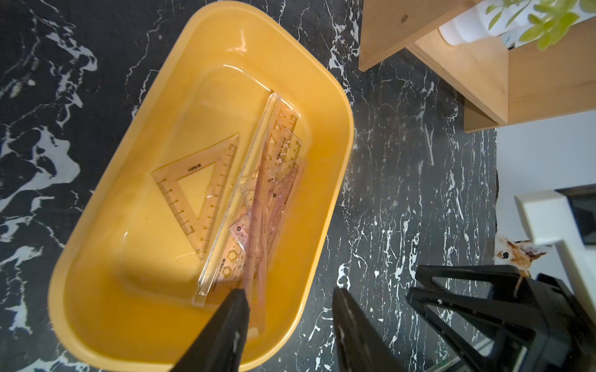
- fingertip-to-rulers near (x=274, y=181) lateral offset: left by 0.018 metres
- sensor-to-small set square near (x=222, y=181) distance: 0.203 metres
- the small set square near (x=222, y=181) horizontal offset from tool tip: left by 0.067 metres
